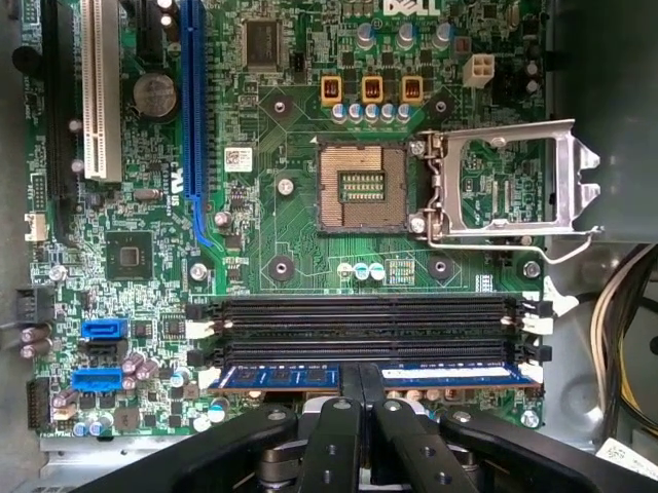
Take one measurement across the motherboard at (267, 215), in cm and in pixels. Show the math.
Physical size ≈ 24.3 cm
Edges: (26, 219), (545, 212)
Size in the image = √((545 - 26)² + (219 - 212)²) = 519 px
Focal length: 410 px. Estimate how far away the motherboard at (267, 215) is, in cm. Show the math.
Depth = focal length × physical size / size in the image = 410 × 24.3 / 519 = 19.2 cm
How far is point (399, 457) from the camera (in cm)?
8.9
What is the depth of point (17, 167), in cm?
18.7
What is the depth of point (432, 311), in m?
0.188
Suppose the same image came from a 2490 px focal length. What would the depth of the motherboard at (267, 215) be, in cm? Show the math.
Depth = focal length × physical size / size in the image = 2490 × 24.3 / 519 = 116.6 cm
